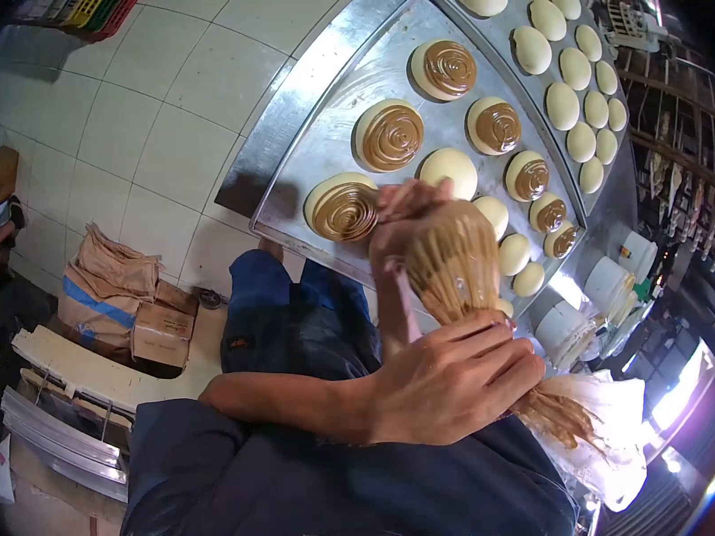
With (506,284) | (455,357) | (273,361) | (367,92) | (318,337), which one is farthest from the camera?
(506,284)

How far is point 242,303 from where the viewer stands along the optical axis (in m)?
0.520

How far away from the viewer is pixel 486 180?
0.437 meters

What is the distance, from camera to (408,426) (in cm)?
15.2

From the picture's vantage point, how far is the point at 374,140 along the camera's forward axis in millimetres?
308

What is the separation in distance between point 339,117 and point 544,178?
37.0 cm

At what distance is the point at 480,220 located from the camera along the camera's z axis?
0.656ft

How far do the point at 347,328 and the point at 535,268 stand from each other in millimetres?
453

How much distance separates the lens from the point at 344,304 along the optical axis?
0.615 m

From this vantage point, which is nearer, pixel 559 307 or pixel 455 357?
pixel 455 357

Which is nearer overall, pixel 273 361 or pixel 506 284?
pixel 273 361

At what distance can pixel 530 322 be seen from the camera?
0.772 m

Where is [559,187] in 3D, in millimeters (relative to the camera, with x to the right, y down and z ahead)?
(463, -186, 483)

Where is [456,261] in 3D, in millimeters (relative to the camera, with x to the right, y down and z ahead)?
(70, -5, 187)

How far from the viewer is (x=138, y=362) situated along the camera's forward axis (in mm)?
696

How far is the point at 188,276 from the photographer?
3.774ft

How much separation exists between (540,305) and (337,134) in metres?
0.816

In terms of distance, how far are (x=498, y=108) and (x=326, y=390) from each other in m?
0.431

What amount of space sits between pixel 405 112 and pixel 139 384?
97.3cm

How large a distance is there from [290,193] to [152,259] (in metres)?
0.980

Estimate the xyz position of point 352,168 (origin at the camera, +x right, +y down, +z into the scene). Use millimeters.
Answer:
(-6, -139, 366)

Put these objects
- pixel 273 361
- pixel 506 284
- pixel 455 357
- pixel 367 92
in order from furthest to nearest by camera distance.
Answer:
pixel 506 284
pixel 273 361
pixel 367 92
pixel 455 357

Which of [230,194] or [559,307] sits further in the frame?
[559,307]
